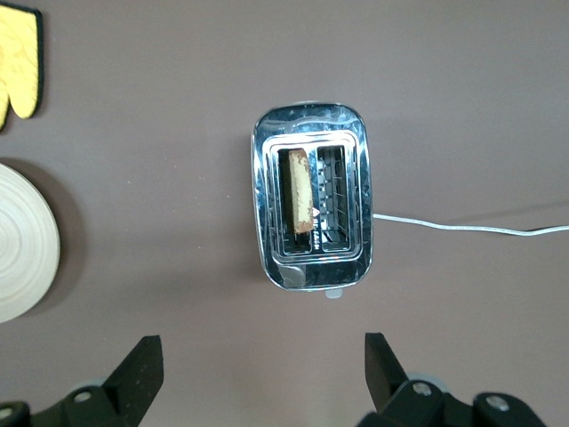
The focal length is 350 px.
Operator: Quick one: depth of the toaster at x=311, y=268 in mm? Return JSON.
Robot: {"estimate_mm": 461}
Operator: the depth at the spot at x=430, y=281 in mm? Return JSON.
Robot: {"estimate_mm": 650}
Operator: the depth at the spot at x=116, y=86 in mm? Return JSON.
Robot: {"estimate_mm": 604}
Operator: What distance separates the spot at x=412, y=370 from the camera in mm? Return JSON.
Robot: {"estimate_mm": 672}
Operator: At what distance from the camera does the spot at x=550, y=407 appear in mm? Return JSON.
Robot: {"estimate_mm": 684}
